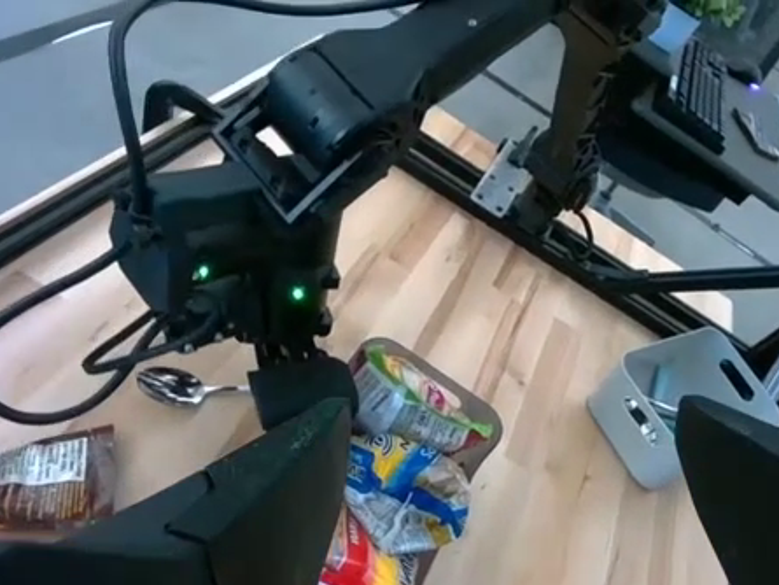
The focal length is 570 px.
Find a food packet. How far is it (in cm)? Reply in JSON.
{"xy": [410, 408], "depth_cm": 40.4}
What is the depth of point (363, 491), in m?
0.365
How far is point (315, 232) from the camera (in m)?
0.334
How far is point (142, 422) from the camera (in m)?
0.431
